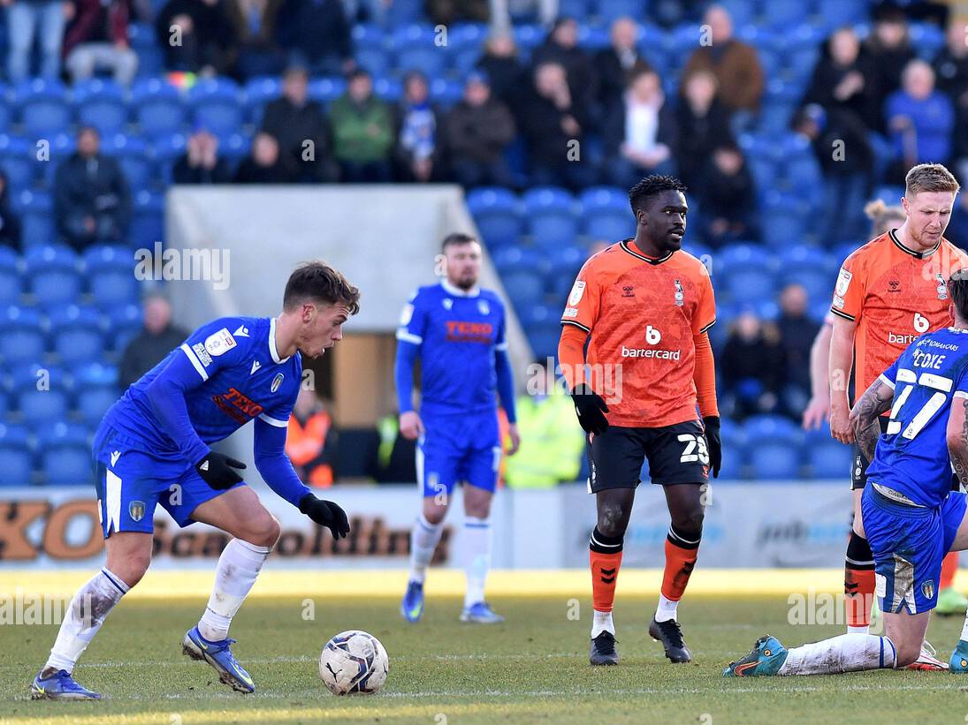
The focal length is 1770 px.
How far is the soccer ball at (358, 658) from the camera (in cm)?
734.4
